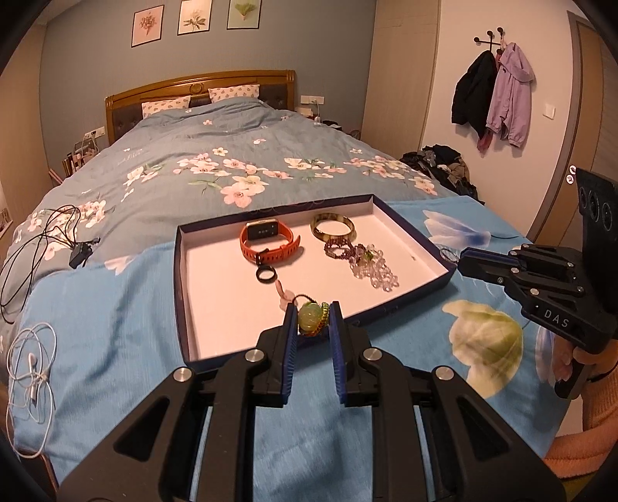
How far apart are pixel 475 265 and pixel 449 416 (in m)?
0.15

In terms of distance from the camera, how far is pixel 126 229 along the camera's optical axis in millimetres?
384

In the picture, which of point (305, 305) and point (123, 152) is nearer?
point (305, 305)

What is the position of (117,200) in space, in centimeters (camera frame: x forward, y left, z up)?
(52.1, 57.5, 14.5)

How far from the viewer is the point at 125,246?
0.36m

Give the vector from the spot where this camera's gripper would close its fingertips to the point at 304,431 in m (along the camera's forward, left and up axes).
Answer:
(0.007, 0.005, -0.099)

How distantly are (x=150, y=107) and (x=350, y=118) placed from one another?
81.42 inches

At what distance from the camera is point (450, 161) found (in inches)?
56.62

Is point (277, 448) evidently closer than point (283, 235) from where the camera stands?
Yes

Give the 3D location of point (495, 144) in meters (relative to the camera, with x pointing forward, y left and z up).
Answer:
(1.149, -1.261, 0.720)

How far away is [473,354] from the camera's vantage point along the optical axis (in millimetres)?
188

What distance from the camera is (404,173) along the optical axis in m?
0.84

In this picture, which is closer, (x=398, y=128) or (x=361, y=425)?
(x=361, y=425)

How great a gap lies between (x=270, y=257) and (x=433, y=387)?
22.4 cm

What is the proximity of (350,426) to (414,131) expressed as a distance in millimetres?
2240

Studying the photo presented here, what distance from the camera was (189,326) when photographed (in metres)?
0.19

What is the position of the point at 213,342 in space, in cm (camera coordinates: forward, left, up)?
(18.9, 8.8, -8.3)

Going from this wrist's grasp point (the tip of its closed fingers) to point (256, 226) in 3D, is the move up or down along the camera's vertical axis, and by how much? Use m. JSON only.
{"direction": "up", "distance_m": 0.063}

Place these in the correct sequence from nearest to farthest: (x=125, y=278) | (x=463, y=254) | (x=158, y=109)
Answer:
(x=463, y=254), (x=125, y=278), (x=158, y=109)

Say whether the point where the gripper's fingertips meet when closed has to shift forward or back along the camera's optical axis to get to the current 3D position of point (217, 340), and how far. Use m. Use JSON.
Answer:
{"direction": "forward", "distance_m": 0.060}

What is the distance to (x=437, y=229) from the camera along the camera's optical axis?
1.212 ft

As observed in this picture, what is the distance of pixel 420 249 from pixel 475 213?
277 millimetres

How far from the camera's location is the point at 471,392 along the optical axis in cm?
5.3

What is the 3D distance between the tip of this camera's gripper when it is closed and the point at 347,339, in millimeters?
43

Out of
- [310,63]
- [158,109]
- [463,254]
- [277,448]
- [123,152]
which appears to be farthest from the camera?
[310,63]

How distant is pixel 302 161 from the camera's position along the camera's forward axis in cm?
86.6

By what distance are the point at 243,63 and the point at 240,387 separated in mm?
2382
